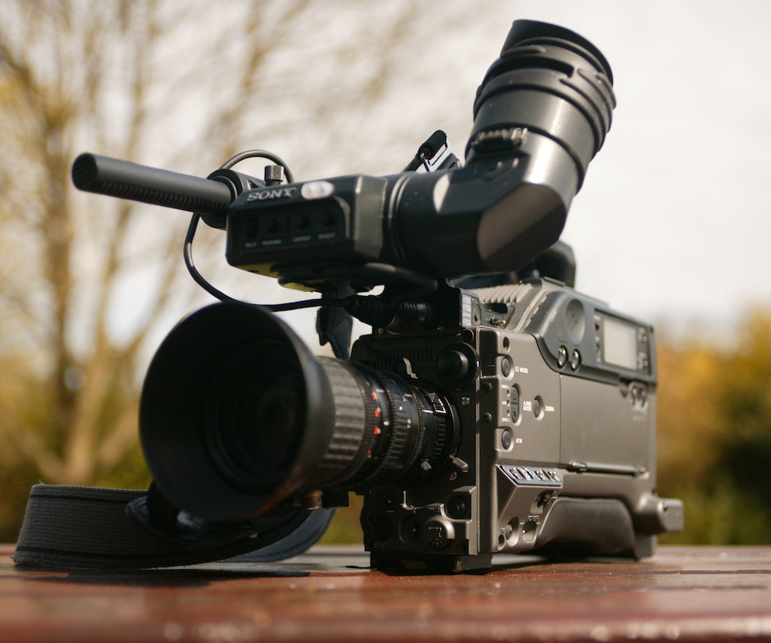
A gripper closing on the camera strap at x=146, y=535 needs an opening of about 0.05 metres.
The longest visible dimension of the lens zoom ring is 0.07 metres.
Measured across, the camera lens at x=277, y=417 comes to 0.11 metres.
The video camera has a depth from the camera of 0.99 metres.
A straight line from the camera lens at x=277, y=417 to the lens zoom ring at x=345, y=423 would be 0.05 metres long.
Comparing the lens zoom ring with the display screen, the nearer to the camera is the lens zoom ring.
